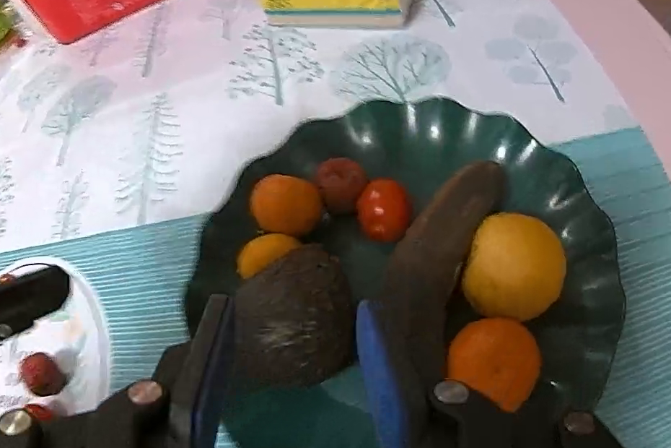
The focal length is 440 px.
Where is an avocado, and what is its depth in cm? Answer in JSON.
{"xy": [295, 310], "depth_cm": 19.2}
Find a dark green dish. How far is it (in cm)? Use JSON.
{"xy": [312, 437], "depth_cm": 19.6}
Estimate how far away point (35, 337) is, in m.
0.284
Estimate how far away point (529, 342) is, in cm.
16.9
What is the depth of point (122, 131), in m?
0.386
